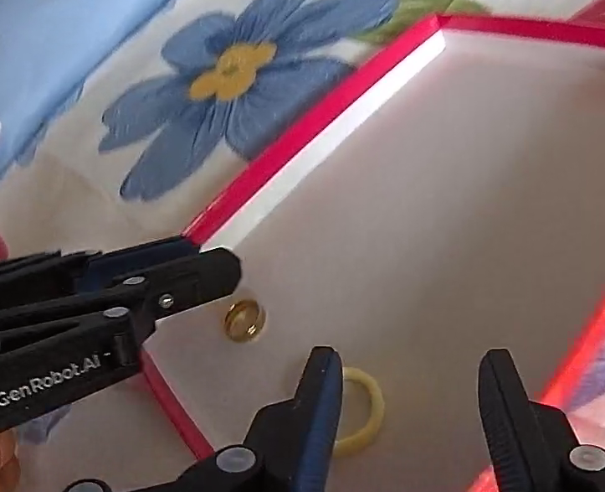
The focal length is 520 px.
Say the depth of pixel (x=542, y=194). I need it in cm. 21.5 cm
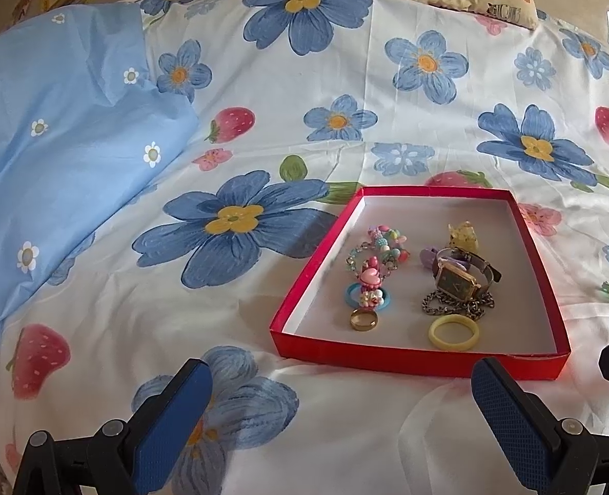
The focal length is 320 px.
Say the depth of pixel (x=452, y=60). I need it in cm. 53.0 cm
